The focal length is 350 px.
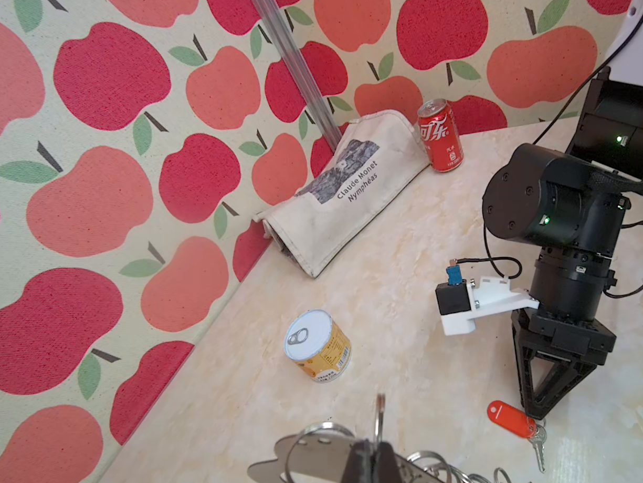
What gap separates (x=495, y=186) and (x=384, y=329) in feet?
0.911

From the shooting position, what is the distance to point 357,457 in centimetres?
8.1

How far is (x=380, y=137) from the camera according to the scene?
716mm

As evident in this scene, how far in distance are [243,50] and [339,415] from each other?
751mm

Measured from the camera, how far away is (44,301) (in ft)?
1.951

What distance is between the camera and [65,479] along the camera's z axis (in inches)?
23.77

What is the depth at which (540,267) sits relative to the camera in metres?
0.291

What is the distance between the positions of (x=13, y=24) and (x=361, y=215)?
57.2cm

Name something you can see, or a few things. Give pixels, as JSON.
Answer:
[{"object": "keyring", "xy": [266, 472]}]

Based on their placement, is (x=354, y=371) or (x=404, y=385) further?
(x=354, y=371)

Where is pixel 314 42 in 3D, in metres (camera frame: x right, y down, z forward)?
(-0.008, -0.438, 0.864)

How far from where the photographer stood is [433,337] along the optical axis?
441mm

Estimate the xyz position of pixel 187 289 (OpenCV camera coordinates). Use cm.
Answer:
(-25.9, 9.2, 74.5)

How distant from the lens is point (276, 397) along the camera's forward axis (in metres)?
0.518

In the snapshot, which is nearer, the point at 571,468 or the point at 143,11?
the point at 571,468

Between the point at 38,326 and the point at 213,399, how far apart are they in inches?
10.76

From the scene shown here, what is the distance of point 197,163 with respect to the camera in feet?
2.506

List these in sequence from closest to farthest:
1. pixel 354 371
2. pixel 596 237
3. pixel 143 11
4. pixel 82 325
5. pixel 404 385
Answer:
pixel 596 237, pixel 404 385, pixel 354 371, pixel 82 325, pixel 143 11
